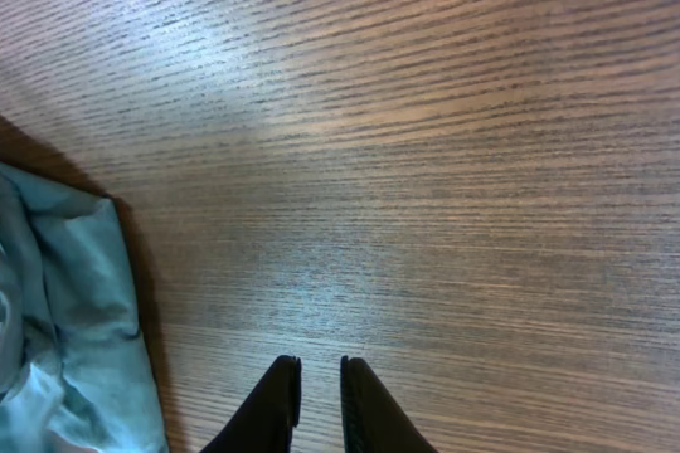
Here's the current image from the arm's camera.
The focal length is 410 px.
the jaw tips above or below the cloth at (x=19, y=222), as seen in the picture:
below
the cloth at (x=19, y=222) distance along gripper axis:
0.105 m
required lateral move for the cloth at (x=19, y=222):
left
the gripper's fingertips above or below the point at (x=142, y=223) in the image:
below
